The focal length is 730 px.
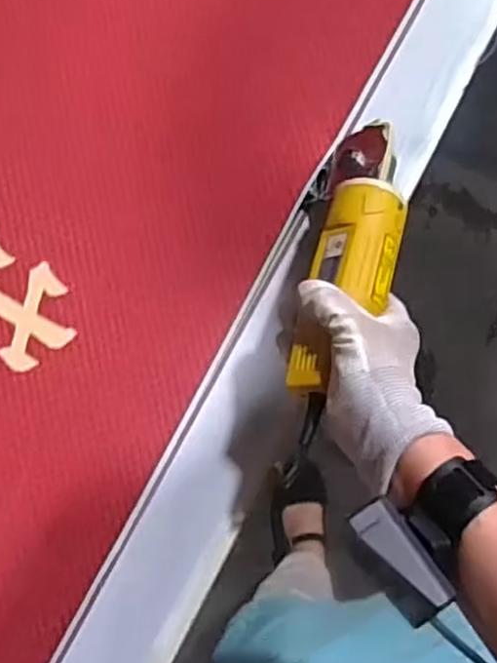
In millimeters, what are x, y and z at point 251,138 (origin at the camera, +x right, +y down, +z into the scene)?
(4, -163, 617)

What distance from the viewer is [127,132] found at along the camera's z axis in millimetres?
632

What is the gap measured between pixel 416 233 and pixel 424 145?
2.610 feet

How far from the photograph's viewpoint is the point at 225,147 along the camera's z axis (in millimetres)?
620

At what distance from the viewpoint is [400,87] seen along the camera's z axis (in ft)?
2.034

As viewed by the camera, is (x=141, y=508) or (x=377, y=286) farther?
(x=141, y=508)

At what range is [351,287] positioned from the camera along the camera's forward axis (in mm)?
511

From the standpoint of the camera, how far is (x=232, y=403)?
0.602m

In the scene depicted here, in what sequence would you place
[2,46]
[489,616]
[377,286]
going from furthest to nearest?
[2,46] > [377,286] > [489,616]

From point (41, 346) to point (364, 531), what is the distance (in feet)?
1.055

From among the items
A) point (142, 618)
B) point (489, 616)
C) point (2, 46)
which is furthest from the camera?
point (2, 46)

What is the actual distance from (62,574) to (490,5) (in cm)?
60.8

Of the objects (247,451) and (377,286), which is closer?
(377,286)

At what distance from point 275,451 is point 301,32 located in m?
0.365

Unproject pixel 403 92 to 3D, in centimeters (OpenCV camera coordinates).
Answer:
(13.5, -20.7, 62.0)

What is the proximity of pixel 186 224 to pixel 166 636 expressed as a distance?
0.336 metres

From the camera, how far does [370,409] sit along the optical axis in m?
0.450

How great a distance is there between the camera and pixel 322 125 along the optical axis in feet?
2.013

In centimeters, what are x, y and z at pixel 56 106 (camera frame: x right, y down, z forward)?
(-16.4, -19.3, 63.9)

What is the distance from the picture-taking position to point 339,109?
2.022 feet

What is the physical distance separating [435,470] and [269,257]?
247 mm

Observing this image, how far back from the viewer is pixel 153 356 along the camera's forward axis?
60.0 cm

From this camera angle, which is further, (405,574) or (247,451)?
(247,451)
